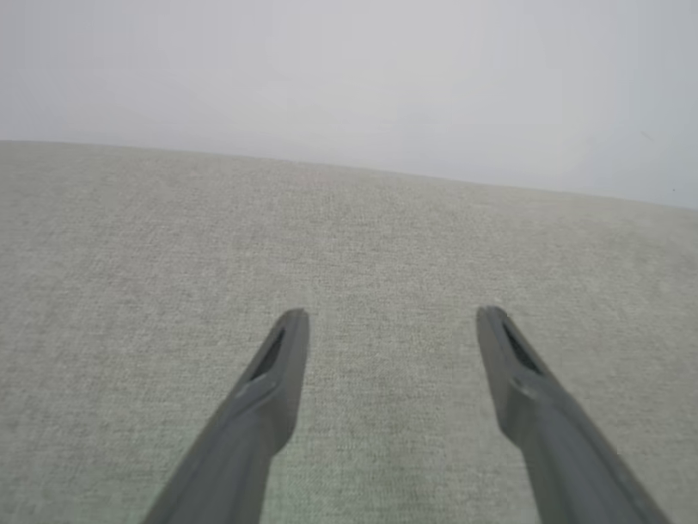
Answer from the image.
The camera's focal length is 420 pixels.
Operator: How far is the spot at <657, 100> from me, looking through this camera?
1) 5 centimetres
2) 21 centimetres
3) 10 centimetres
4) 45 centimetres
Robot: 4
Operator: How far is the spot at <73, 412> from me, looking through this camera?
1) 8 centimetres
2) 31 centimetres
3) 63 centimetres
4) 15 centimetres
Robot: 4
Operator: How far is the spot at <259, 441> from me, looking through this camera?
1) 16 centimetres
2) 8 centimetres
Robot: 2
Operator: How far is the spot at <596, 385> from me, looking through this camera?
1) 17 centimetres
2) 28 centimetres
Robot: 1
Operator: How far is the spot at <21, 52> from me, looking through this camera?
1) 42 centimetres
2) 25 centimetres
Robot: 1
Operator: How far is the spot at <447, 305> from me, looking through this camera?
1) 4 centimetres
2) 7 centimetres
3) 12 centimetres
4) 21 centimetres
Robot: 4
